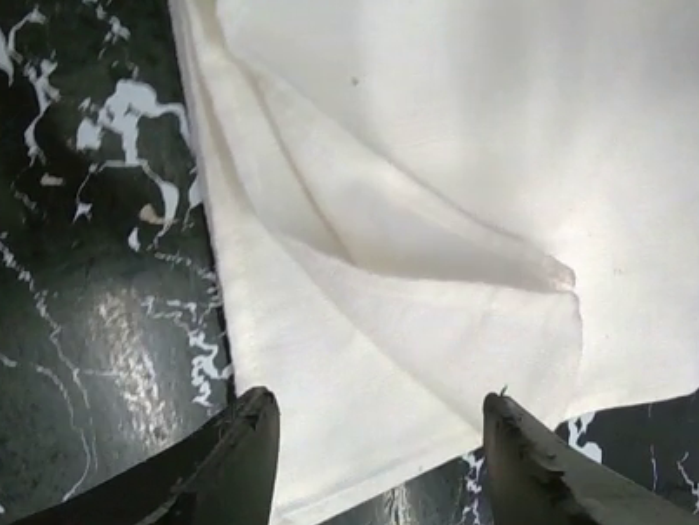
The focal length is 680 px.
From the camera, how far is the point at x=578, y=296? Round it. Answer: I'd estimate 30 cm.
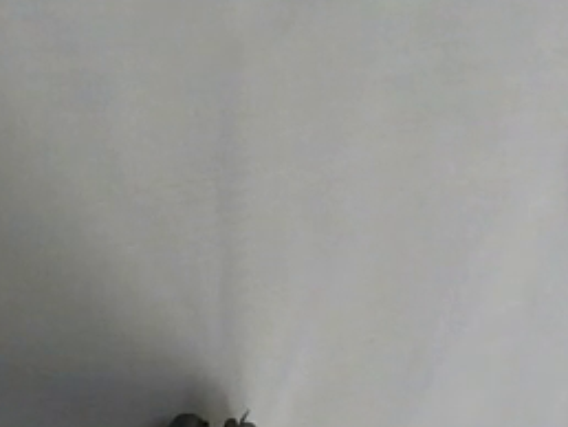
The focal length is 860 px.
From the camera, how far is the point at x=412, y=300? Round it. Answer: I'd estimate 18 cm.
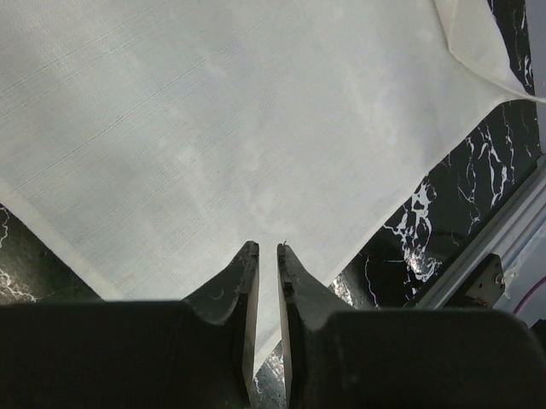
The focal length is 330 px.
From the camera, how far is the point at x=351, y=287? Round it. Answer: I'd estimate 31 cm.
